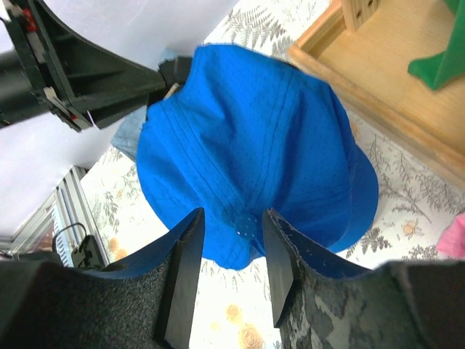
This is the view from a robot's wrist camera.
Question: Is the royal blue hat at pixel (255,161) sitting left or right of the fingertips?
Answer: right

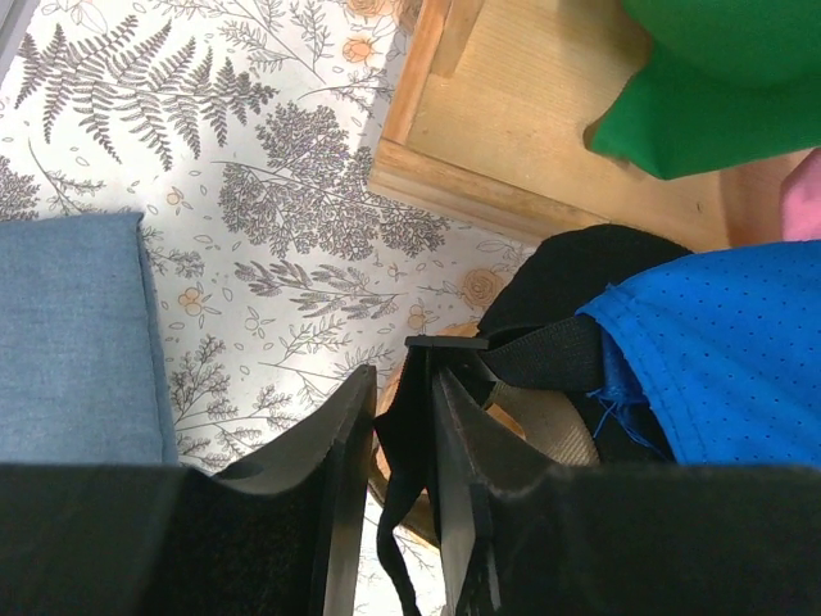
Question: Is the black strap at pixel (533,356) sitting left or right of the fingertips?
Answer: right

